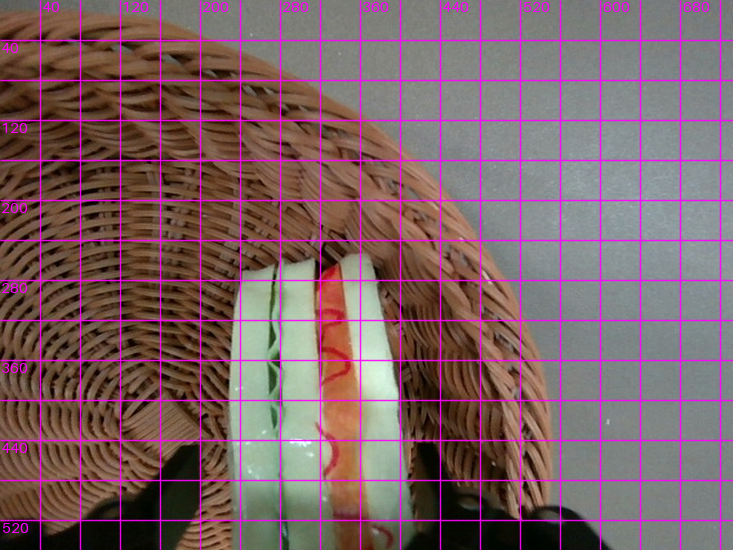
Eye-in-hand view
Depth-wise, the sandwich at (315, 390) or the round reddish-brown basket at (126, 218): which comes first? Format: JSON {"answer": "sandwich"}
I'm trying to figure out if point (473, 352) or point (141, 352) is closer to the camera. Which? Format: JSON {"answer": "point (473, 352)"}
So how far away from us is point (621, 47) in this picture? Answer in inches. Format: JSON {"answer_in": 6.2}
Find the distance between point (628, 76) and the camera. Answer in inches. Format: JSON {"answer_in": 6.3}
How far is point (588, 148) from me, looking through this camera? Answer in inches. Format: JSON {"answer_in": 6.6}
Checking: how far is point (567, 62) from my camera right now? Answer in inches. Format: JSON {"answer_in": 6.3}
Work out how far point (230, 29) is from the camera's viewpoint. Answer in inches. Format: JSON {"answer_in": 6.3}
